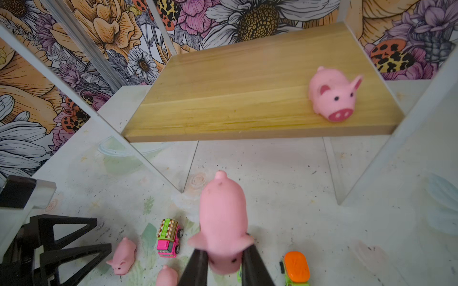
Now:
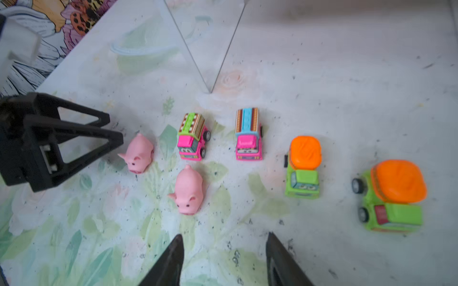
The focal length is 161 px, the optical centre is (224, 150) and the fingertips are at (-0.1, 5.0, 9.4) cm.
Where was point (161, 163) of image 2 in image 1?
[143, 261]
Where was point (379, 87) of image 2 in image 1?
[290, 187]
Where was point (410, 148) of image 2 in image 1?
[310, 233]
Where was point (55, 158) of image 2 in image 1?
[58, 282]
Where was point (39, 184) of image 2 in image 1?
out of view
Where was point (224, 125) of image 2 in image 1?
[193, 221]
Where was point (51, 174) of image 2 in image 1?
out of view
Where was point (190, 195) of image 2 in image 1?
out of view
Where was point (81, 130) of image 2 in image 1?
[79, 253]
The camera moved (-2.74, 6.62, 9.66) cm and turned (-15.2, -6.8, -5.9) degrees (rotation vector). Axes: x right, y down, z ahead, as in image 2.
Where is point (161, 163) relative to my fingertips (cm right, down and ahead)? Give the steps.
Same point in image 1: (143, 261)
Lens distortion: small, but non-square pixels can throw off triangulation
Estimated depth ≈ 22.2 cm
Right of the camera = (x - centre x) × depth / focal length = (161 - 224) × 22.2 / 161 = -8.7 cm
Down from the camera = (y - centre y) × depth / focal length = (163 - 150) × 22.2 / 161 = 1.8 cm
From the fingertips = (right, down, depth) - fingertips = (-8.7, 1.8, 22.2) - (-0.1, 5.0, 9.4) = (-8.6, -3.2, 12.8) cm
If I closed now, would that point be between the fingertips? no
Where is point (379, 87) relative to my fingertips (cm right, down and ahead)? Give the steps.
Same point in image 1: (290, 187)
Lens distortion: small
With the camera's turn undone = (290, 187) rotated by (15.2, 6.8, 5.9) degrees = (309, 152)
Parallax in x = 309 - 379 = -70 px
Pixels from centre = 309 - 224 = 85 px
Depth = (focal length × move right - pixels from centre × move ahead) / parallax = (161 × (-2.74) - 85 × 9.66) / (-70) = (-441.14 - 821.1) / (-70) = -1262.24 / (-70) = 18.0 cm
Right of the camera ≈ 17.4 cm
Down from the camera ≈ -6.7 cm
From the fingertips = (right, down, depth) - fingertips = (17.4, -6.7, 18.0) - (-0.1, 5.0, 9.4) = (17.5, -11.7, 8.6) cm
If I closed now, would that point be between the fingertips? no
